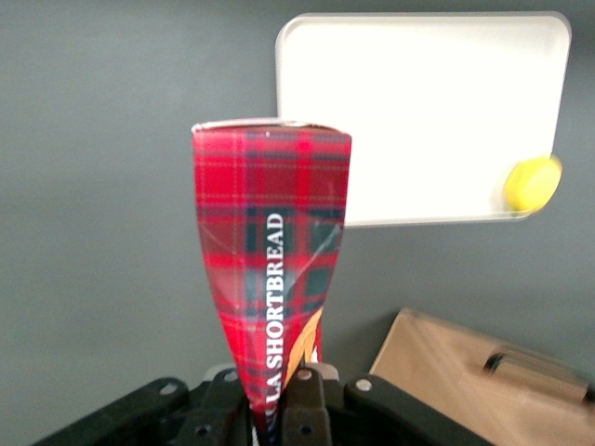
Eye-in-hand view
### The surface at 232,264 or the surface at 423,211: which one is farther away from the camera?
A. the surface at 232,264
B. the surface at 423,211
B

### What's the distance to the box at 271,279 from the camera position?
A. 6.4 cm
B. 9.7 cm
B

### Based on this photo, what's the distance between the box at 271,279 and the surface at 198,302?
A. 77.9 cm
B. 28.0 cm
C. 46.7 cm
C

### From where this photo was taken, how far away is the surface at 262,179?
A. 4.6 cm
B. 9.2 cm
B

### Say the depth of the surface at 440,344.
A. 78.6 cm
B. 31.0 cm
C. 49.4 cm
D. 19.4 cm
C

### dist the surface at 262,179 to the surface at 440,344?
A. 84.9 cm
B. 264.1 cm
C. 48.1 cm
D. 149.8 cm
C

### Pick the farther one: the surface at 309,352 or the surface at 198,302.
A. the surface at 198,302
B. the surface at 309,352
A

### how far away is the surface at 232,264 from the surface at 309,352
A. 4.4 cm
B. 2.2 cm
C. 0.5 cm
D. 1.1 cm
A

